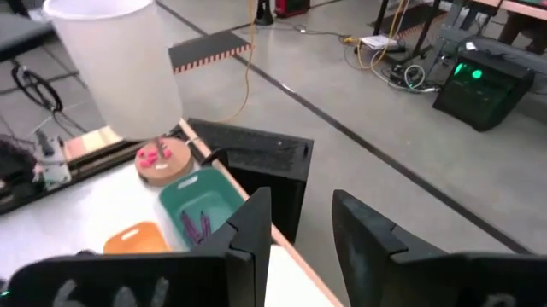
Q: Between the point at (476, 81) and the point at (315, 60), what's closest to the camera?
A: The point at (476, 81)
Q: Between the point at (23, 192) and the point at (498, 72), what's closest to the camera?
A: The point at (23, 192)
Q: Between the point at (533, 153) and the point at (389, 58), what's closest to the camera?
A: The point at (533, 153)
Q: If I drew a straight line from the point at (23, 192) to the point at (389, 58), how long would it be?
A: 3.2 m
Q: From the point at (533, 153), how far is the point at (498, 72)?
A: 0.7 m
Q: Compute the norm of the vector from the point at (476, 81) to the point at (473, 141).
A: 0.5 m
Q: Tell me the distance between the camera and the point at (473, 141).
A: 2.1 m
